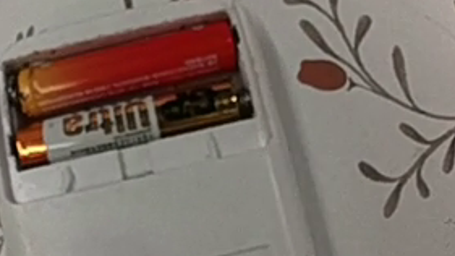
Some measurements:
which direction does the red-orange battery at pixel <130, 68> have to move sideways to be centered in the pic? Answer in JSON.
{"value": "right"}
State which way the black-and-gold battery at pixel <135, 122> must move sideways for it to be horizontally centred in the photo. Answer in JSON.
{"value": "right"}
